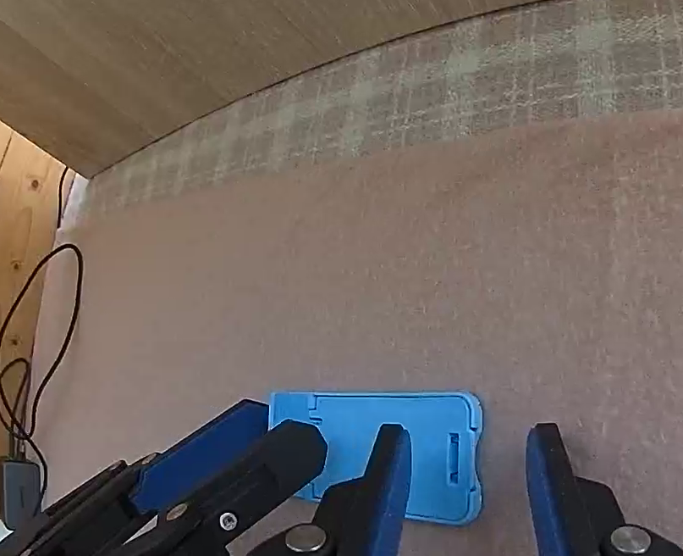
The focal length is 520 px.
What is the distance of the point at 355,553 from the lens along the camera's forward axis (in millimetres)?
77

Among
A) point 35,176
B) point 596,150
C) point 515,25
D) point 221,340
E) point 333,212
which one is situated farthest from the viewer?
point 35,176

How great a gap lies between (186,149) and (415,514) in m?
0.253

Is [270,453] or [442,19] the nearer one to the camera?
[270,453]

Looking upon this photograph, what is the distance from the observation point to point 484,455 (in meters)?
0.127

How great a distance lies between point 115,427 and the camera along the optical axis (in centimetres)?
29.3

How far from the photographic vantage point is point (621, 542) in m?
0.067

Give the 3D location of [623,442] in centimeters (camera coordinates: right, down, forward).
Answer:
(6.3, 3.8, 10.2)

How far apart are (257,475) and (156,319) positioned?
164 mm

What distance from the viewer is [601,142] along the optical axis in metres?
0.124

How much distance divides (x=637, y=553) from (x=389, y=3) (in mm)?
189

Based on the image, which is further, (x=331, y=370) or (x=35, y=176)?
(x=35, y=176)

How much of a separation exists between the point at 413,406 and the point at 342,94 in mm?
134

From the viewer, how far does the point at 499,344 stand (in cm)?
13.2

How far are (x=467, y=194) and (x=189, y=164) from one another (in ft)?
0.656

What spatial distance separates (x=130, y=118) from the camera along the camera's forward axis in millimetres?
327

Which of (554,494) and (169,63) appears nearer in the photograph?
(554,494)

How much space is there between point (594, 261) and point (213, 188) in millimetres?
201

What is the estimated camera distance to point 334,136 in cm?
20.6

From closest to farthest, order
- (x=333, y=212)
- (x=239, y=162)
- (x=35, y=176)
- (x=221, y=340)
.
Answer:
(x=333, y=212)
(x=221, y=340)
(x=239, y=162)
(x=35, y=176)

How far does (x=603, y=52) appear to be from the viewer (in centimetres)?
13.2

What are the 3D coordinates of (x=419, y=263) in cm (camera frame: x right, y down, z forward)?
(2.4, -0.5, 15.8)

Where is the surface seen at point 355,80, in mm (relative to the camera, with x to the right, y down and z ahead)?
(3, -82, 208)
